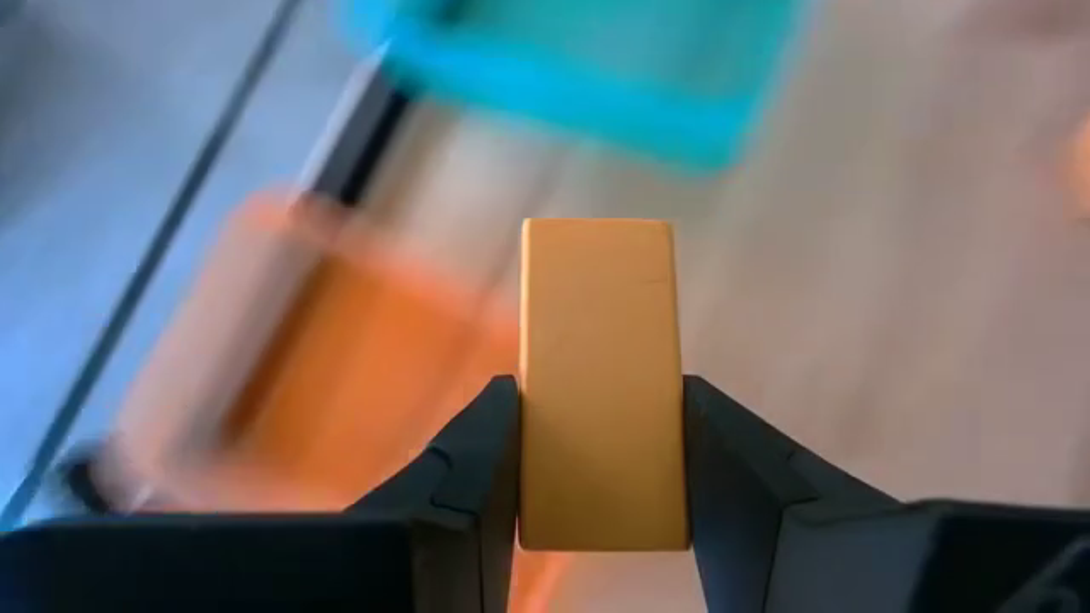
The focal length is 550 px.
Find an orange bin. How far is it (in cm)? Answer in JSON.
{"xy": [326, 365], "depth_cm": 27.7}
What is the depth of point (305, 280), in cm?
27.6
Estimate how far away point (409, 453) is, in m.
0.255
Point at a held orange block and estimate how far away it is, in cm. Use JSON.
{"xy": [600, 383], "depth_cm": 9.2}
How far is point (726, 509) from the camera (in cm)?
7.8
